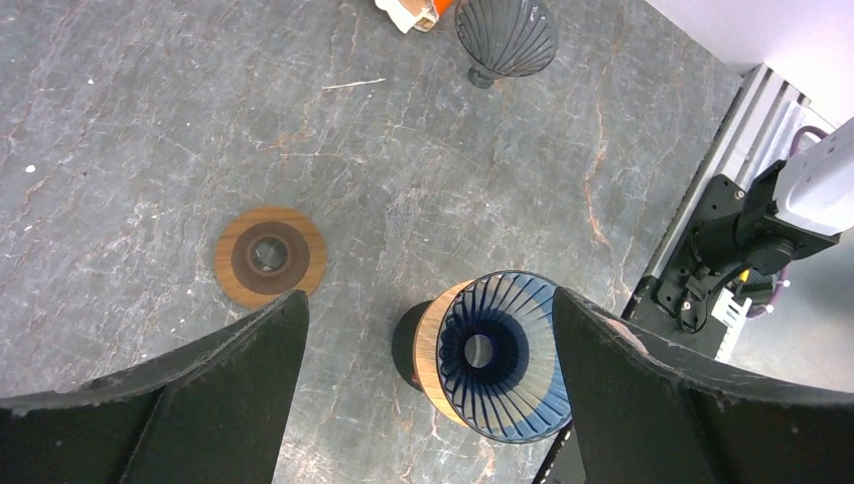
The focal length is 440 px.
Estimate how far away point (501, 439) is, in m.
0.23
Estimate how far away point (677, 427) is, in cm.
7.2
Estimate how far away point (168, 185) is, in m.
0.41
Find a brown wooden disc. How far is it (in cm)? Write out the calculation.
Position in the image: (277, 227)
Endpoints: (215, 269), (323, 241)
Apparent size = √((323 − 215)² + (269 − 241)²) = 112 px
Actual size ≈ 9.9 cm
Depth = focal length × actual size ÷ apparent size = 440 × 9.9 ÷ 112 = 38.9 cm
